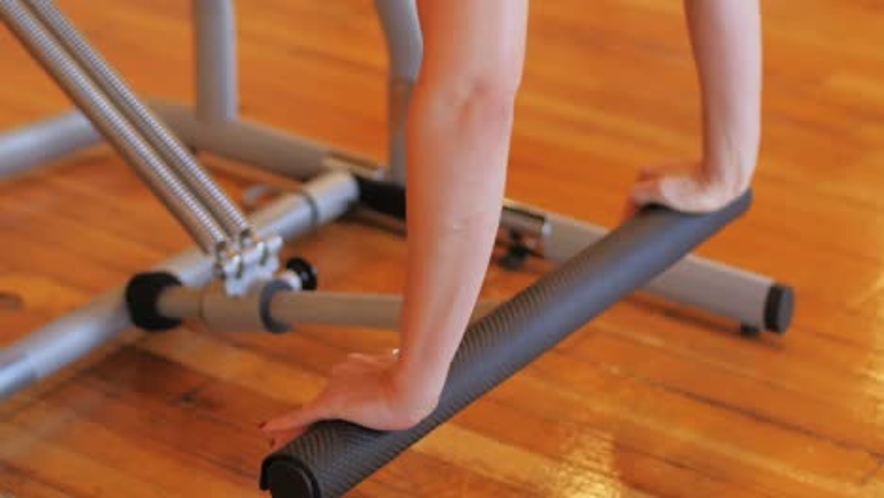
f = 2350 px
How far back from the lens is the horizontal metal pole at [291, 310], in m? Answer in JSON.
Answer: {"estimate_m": 2.617}
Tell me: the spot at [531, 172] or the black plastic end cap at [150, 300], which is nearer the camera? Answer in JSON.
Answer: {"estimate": "black plastic end cap at [150, 300]"}
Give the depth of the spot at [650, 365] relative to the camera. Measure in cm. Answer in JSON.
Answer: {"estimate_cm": 274.3}
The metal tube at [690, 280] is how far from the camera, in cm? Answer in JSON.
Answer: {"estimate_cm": 281.3}
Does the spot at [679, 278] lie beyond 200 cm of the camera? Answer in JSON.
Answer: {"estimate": true}
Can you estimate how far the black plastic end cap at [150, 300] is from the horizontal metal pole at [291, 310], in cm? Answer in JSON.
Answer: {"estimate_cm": 17.7}
